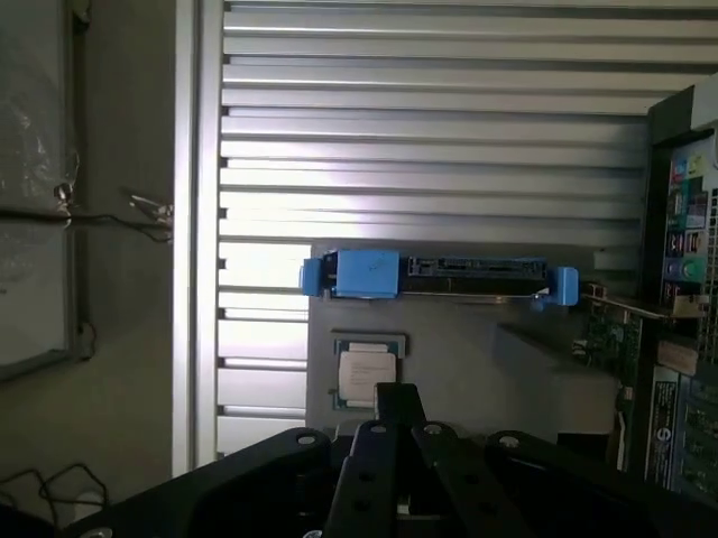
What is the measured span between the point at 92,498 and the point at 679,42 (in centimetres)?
155.5

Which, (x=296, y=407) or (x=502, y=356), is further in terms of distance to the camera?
(x=296, y=407)

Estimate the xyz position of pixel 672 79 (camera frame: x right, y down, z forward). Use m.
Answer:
(0.239, -0.148, 0.331)

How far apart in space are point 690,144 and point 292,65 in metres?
0.29

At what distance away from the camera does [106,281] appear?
1181mm

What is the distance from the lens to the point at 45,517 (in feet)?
4.07

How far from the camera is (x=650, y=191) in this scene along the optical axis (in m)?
0.32

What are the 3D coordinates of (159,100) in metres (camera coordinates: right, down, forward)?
(-0.514, -0.452, 1.136)

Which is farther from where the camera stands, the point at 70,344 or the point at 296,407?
the point at 70,344

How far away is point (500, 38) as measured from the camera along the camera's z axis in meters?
0.34

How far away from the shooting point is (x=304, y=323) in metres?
0.35

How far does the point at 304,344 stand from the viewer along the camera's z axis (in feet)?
1.15

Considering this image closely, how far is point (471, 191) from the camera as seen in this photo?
342 millimetres

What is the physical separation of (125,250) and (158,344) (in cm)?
26.8

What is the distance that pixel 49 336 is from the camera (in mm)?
1074

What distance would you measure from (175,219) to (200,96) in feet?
0.33

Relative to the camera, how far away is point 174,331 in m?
0.35

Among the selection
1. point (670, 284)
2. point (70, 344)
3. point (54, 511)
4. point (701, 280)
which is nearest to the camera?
point (701, 280)

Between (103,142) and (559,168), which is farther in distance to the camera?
(103,142)

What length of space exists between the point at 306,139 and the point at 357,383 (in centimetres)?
19.2

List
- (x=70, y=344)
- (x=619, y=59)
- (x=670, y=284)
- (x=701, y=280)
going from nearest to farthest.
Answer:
1. (x=701, y=280)
2. (x=670, y=284)
3. (x=619, y=59)
4. (x=70, y=344)

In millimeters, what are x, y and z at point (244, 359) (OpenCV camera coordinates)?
(-92, 69, 356)

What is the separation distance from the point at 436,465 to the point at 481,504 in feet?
0.05
